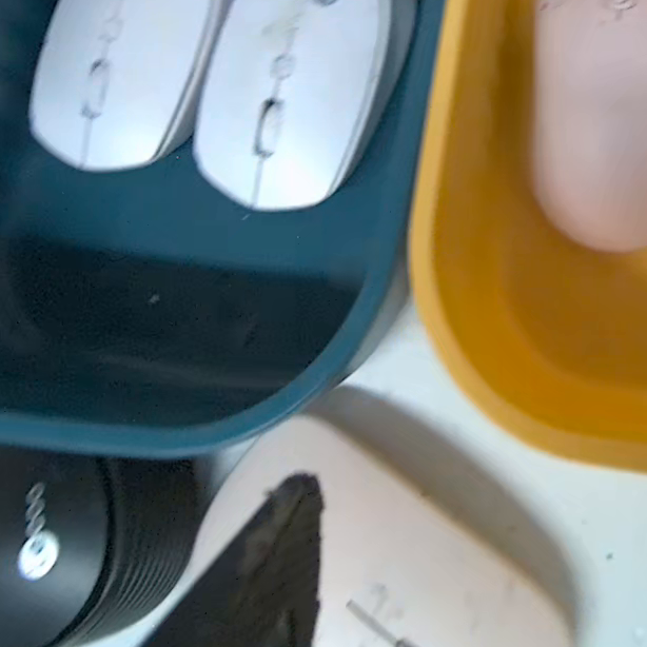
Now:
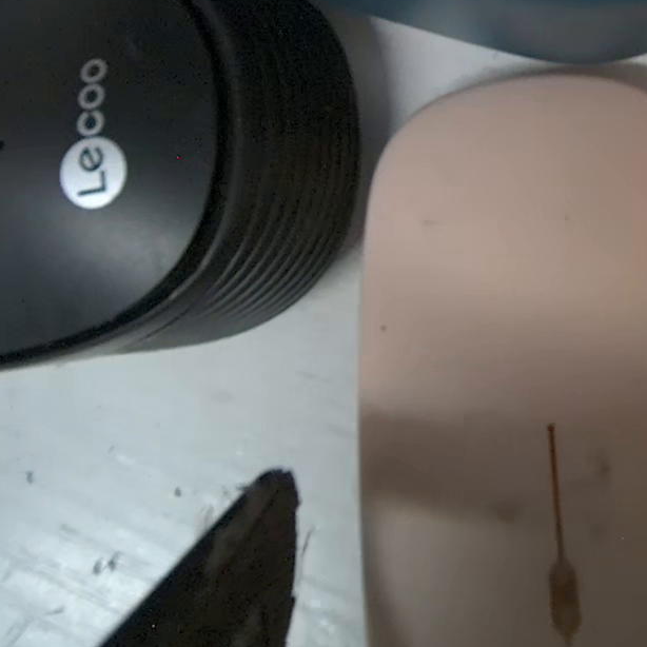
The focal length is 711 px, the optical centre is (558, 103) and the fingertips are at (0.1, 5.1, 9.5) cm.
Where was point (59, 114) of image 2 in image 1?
[16, 525]
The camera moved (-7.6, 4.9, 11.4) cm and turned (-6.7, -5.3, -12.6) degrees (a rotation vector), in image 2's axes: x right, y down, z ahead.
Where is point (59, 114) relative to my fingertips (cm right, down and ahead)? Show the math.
Match in image 1: (16, 525)
Lens distortion: small, but non-square pixels can throw off triangulation
Depth by eye ~ 10.4 cm
Right of the camera = (x - centre x) * depth / focal length = (59 - 558) * 10.4 / 711 = -7.3 cm
Down from the camera = (y - centre y) * depth / focal length = (114 - 103) * 10.4 / 711 = 0.2 cm
Offset = (right, down, depth) - fingertips = (-7.3, 0.2, 10.4) - (0.1, 5.1, 9.5) = (-7.4, -4.9, 0.9) cm
Between the fingers? no
